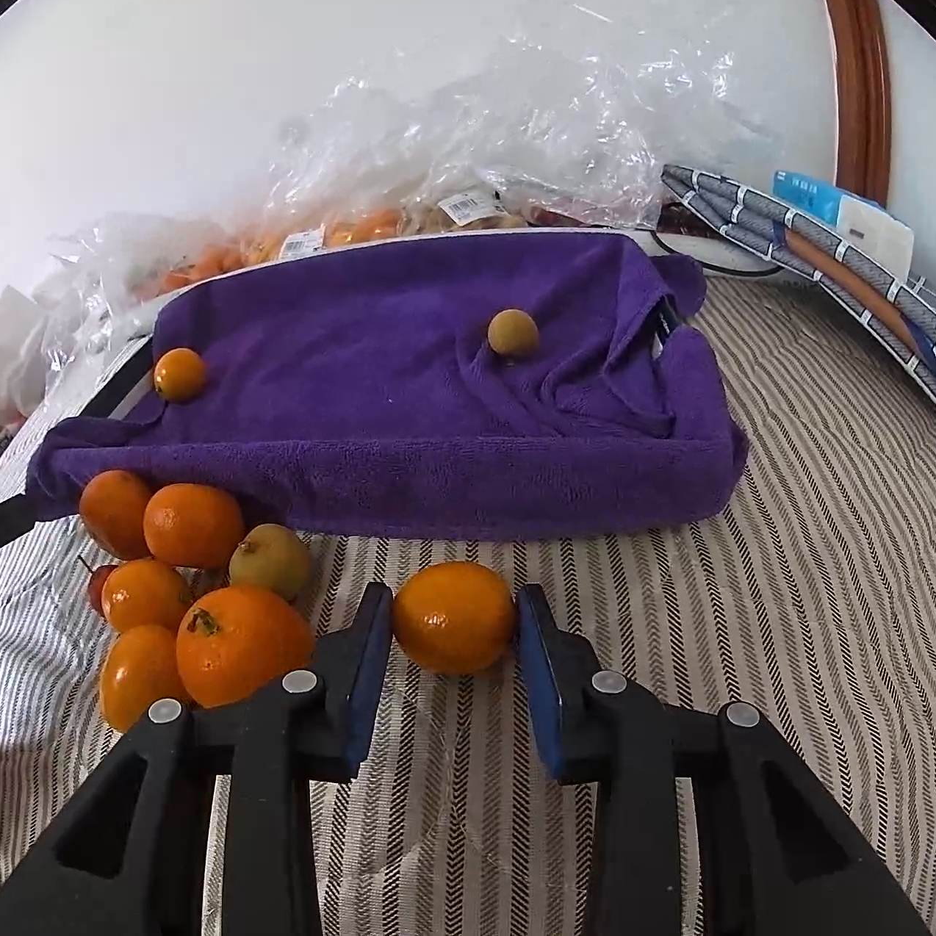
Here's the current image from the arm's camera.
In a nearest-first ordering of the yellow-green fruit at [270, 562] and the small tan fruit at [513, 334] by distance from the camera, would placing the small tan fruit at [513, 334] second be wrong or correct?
correct
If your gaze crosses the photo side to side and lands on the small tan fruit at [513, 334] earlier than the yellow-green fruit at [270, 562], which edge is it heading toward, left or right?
left
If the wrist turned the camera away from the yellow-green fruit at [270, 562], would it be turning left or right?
right
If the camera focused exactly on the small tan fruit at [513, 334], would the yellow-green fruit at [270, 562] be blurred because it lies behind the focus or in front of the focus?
in front of the focus
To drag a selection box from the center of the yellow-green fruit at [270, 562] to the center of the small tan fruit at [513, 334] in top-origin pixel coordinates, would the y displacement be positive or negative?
negative
